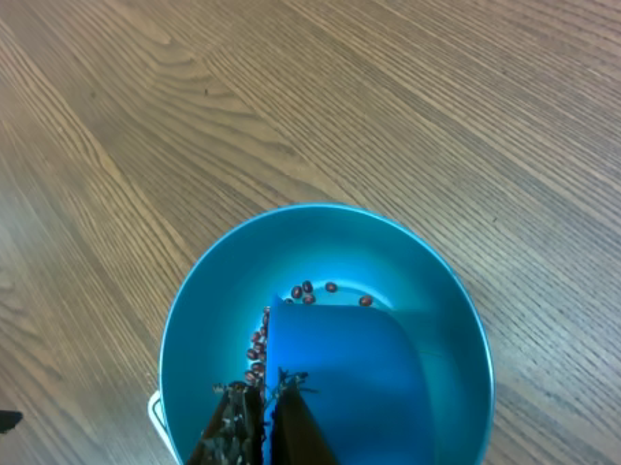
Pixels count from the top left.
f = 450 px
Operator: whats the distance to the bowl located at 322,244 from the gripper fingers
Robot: approx 174 mm
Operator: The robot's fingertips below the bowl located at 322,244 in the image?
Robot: yes
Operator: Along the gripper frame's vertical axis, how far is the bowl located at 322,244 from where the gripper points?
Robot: down by 38 mm
